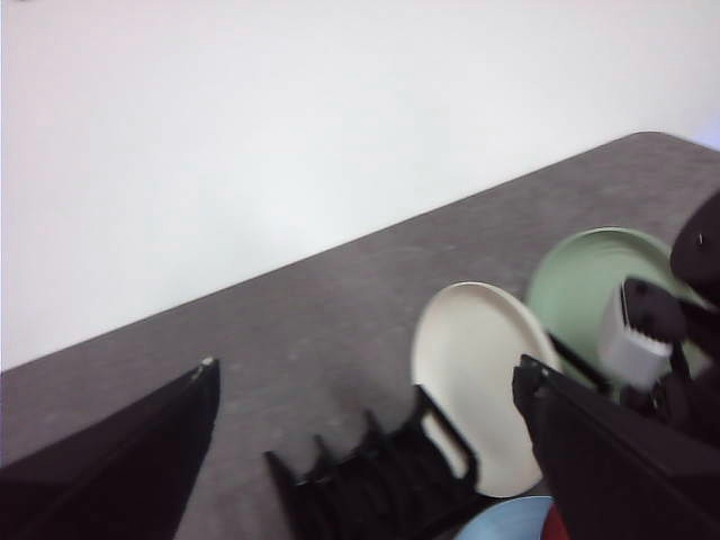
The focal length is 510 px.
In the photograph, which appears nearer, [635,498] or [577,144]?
[635,498]

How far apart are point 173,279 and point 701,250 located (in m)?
0.778

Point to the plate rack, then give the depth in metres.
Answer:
[371, 483], 0.536 metres

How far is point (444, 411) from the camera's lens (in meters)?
0.560

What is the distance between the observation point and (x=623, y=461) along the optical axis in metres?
0.087

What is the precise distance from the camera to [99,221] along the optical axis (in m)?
0.764

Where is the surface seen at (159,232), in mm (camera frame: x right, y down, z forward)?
(-330, -61, 808)

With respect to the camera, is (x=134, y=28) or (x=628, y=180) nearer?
(x=134, y=28)

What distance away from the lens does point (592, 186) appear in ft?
3.186

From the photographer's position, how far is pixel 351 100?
83.0cm

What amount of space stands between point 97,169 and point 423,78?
1.726 ft

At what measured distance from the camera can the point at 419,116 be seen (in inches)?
35.20

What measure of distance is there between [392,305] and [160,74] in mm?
463

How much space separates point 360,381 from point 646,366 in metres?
0.428

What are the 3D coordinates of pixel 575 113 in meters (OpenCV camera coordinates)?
(0.415, -0.317, 1.030)

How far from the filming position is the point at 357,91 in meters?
0.826

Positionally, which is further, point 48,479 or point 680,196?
point 680,196

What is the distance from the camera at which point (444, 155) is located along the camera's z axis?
95.8 cm
